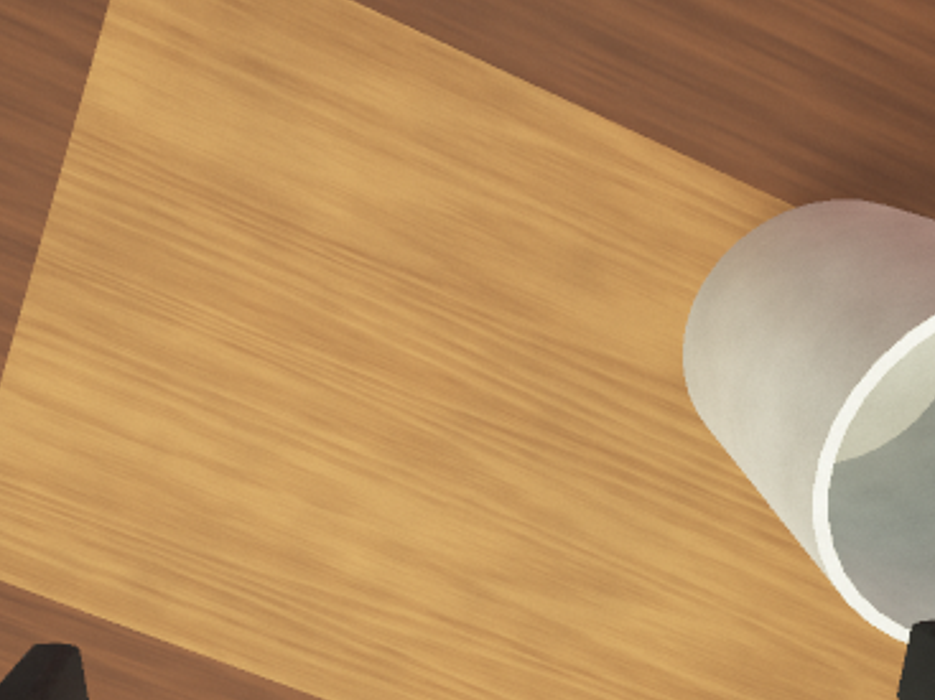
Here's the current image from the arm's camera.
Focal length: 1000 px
- left/right shift for the point at (689, 212): 7.6 cm right.
- left or right from the jaws to the point at (594, 6): Right.
- left-right and up-down from the tool axis to the point at (900, 334): 8.8 cm right; 1.0 cm up.
